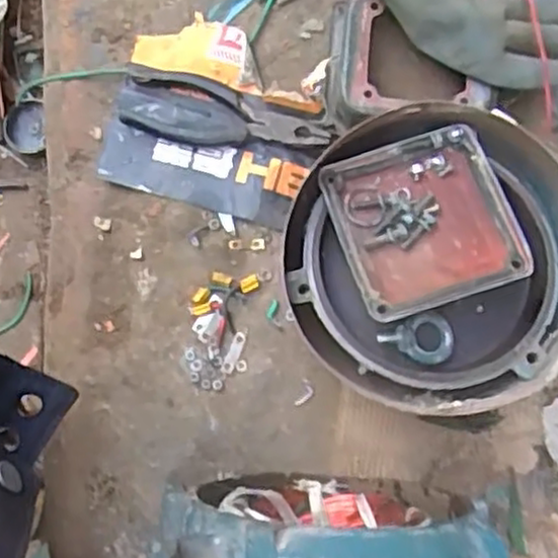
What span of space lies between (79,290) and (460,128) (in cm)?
31.3

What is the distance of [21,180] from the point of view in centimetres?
72.6

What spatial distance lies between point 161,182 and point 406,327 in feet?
0.72

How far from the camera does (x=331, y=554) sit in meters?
0.37

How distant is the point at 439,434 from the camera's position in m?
0.56

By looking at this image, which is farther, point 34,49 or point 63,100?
point 34,49

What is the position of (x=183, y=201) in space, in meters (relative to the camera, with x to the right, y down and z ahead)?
(-0.075, -0.061, 0.566)

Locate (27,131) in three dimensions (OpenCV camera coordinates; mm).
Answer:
(-256, -150, 717)

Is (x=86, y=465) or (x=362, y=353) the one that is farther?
(x=86, y=465)

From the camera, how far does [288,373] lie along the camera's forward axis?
1.829 feet

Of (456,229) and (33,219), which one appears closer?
(456,229)

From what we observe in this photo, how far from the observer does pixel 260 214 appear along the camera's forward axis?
1.860 feet

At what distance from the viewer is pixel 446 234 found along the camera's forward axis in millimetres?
501

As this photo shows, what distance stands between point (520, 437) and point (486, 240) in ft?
0.50

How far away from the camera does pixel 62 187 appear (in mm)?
613

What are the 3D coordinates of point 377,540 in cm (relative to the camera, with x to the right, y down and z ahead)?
(4.6, 12.5, 37.3)

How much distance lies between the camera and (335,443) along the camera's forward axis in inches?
21.83

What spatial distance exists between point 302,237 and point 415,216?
0.08 meters

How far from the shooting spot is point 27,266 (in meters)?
0.72

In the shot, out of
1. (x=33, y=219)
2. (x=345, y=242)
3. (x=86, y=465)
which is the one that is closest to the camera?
(x=345, y=242)

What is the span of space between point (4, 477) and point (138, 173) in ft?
1.09

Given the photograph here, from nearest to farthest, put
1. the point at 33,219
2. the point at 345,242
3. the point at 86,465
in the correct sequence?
1. the point at 345,242
2. the point at 86,465
3. the point at 33,219

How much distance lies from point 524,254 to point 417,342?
0.09m
